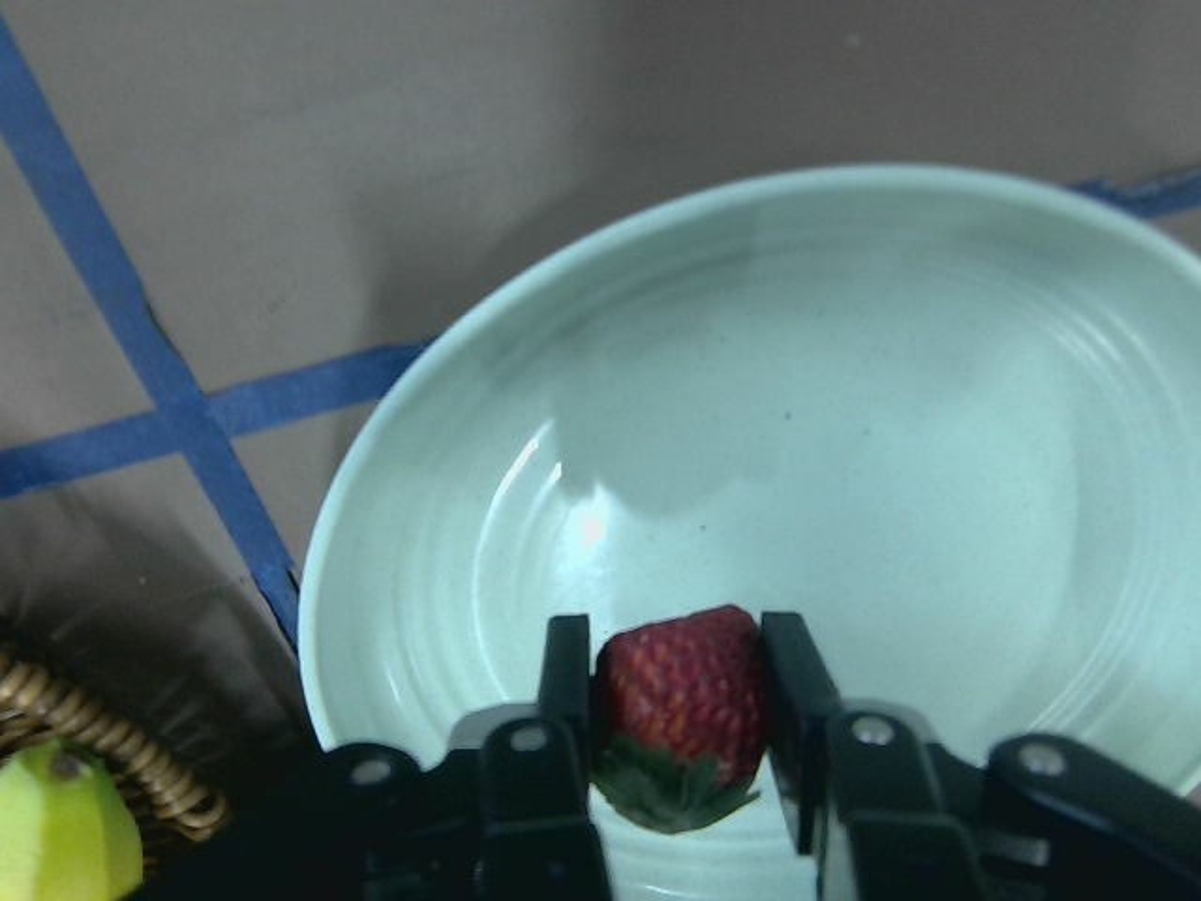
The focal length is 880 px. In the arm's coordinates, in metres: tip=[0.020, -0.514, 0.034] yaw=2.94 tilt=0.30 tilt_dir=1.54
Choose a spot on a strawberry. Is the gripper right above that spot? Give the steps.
Strawberry: at (682, 699)
Where the gripper would land: (678, 660)
Error right in the image ≈ -0.002 m
Error up in the image ≈ 0.013 m (measured in the arm's xy plane; from this camera angle, the point appears below the landing spot)
Image right, in the arm's axes = (cos(yaw), sin(yaw)) = (cos(2.94), sin(2.94)) = (-0.980, 0.200)
Image up, in the arm's axes = (-sin(yaw), cos(yaw)) = (-0.200, -0.980)
Move = error right * image right + error up * image up = -0.002 * (-0.980, 0.200) + 0.013 * (-0.200, -0.980) = (-0.001, -0.013) m
Target = tip + move = (0.020, -0.514) + (-0.001, -0.013) = (0.019, -0.527) m
Length of the move = sqrt((-0.001)^2 + (-0.013)^2) = 0.013 m
Lined up (within 0.02 m)? 0.013 < 0.02, so yes
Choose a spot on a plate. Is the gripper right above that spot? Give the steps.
Plate: at (882, 402)
Where the gripper would land: (678, 660)
Error right in the image ≈ 0.041 m
Error up in the image ≈ 0.038 m
Image right, in the arm's axes = (cos(yaw), sin(yaw)) = (cos(2.94), sin(2.94)) = (-0.980, 0.200)
Image up, in the arm's axes = (-sin(yaw), cos(yaw)) = (-0.200, -0.980)
Move = error right * image right + error up * image up = 0.041 * (-0.980, 0.200) + 0.038 * (-0.200, -0.980) = (-0.048, -0.029) m
Target = tip + move = (0.020, -0.514) + (-0.048, -0.029) = (-0.028, -0.543) m
Length of the move = sqrt((-0.048)^2 + (-0.029)^2) = 0.056 m
Lined up (within 0.02 m)? 0.056 >= 0.02, so no
